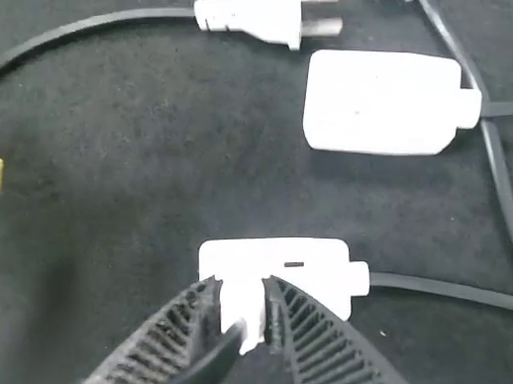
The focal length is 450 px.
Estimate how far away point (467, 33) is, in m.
0.168
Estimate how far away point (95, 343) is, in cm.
17.2
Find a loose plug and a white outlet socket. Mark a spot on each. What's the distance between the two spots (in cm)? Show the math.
Loose plug: at (262, 16), depth ≈ 16.1 cm
White outlet socket: at (279, 268), depth ≈ 14.5 cm
Offset across the image ≈ 8.9 cm
Depth offset = 16.1 - 14.5 = 1.6 cm
Straight-line distance = √(offset across the image² + depth offset²) = √(8.9² + 1.6²) = 9.0 cm
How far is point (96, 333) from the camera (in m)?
0.172
